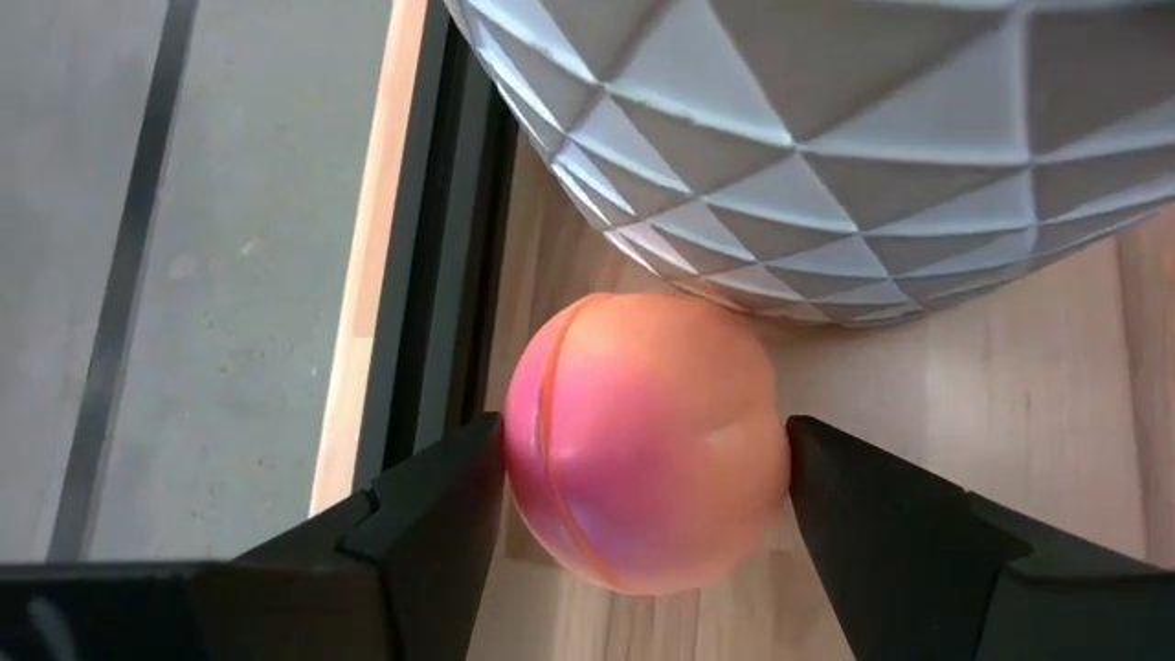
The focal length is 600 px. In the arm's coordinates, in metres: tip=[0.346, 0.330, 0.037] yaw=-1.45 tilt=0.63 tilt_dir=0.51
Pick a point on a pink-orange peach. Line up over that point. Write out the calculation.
Pink-orange peach: at (641, 439)
Where the gripper would land: (647, 439)
Offset right in the picture: about 0.003 m
Offset up in the picture: about -0.001 m
Picture right, in the arm's axes = (cos(yaw), sin(yaw)) = (cos(-1.45), sin(-1.45)) = (0.121, -0.993)
Picture up, in the arm's axes = (-sin(yaw), cos(yaw)) = (0.993, 0.121)
Move = offset right * picture right + offset up * picture up = 0.003 * (0.121, -0.993) + (-0.001) * (0.993, 0.121) = (-0.001, -0.003) m
Target = tip + move = (0.346, 0.330) + (-0.001, -0.003) = (0.345, 0.327) m
Length of the move = sqrt((-0.001)^2 + (-0.003)^2) = 0.003 m
Already lined up (within 0.02 m)? 0.003 < 0.02, so yes
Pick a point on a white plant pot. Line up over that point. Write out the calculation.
White plant pot: at (825, 147)
Where the gripper would land: (647, 439)
Offset right in the picture: about 0.028 m
Offset up in the picture: about 0.022 m
Picture right, in the arm's axes = (cos(yaw), sin(yaw)) = (cos(-1.45), sin(-1.45)) = (0.121, -0.993)
Picture up, in the arm's axes = (-sin(yaw), cos(yaw)) = (0.993, 0.121)
Move = offset right * picture right + offset up * picture up = 0.028 * (0.121, -0.993) + 0.022 * (0.993, 0.121) = (0.025, -0.025) m
Target = tip + move = (0.346, 0.330) + (0.025, -0.025) = (0.371, 0.305) m
Length of the move = sqrt(0.025^2 + (-0.025)^2) = 0.035 m
Already lined up (within 0.02 m)? 0.035 >= 0.02, so no
